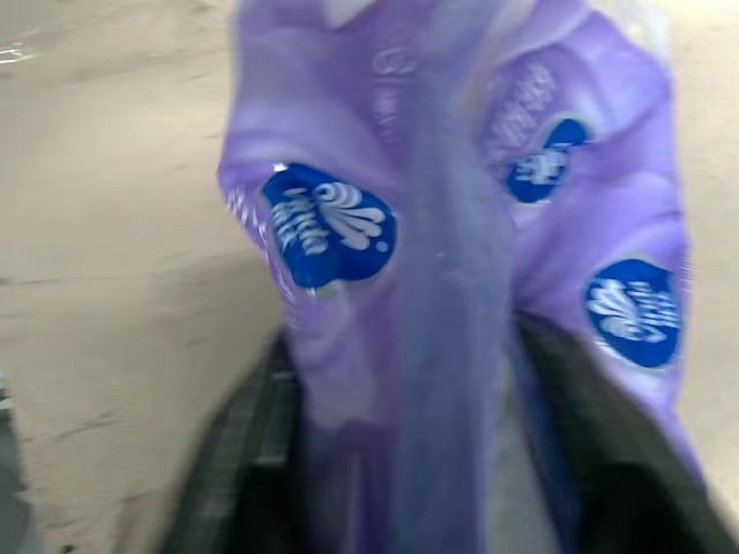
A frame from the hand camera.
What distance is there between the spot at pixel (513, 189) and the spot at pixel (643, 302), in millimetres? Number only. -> 36
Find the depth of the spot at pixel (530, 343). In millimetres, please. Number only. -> 75
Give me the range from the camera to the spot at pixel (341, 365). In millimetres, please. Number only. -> 72
